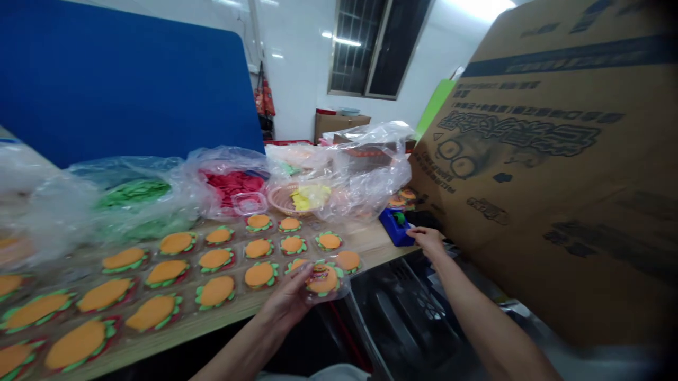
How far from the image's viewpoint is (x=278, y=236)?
0.547 metres

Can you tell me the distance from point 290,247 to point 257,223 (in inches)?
6.40

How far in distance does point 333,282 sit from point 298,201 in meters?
0.523

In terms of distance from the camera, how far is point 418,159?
96.1 cm

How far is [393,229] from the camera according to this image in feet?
2.089

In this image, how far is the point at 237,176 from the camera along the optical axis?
3.056ft

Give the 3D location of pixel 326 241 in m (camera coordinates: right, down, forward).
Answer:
(-0.016, 0.220, 0.539)

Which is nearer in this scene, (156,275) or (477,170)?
(156,275)

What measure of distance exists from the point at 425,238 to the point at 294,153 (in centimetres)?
111.9

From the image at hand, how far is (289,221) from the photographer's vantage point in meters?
0.618

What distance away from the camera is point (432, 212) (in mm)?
812

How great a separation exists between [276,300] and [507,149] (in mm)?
899

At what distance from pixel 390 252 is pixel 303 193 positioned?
0.456 metres

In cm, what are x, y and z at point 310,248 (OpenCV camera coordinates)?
(-6.4, 24.0, 51.8)

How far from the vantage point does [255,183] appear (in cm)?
90.4

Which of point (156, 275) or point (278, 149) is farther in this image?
point (278, 149)

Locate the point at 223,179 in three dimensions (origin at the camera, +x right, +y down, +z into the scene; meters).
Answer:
(-0.582, -0.077, 0.895)

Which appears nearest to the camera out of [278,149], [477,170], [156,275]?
[156,275]

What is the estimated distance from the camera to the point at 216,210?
61.0 centimetres

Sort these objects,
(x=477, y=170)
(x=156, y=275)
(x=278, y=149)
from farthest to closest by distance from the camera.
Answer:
1. (x=278, y=149)
2. (x=477, y=170)
3. (x=156, y=275)

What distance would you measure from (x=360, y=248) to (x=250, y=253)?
1.123 feet

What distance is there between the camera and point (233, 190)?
824 millimetres
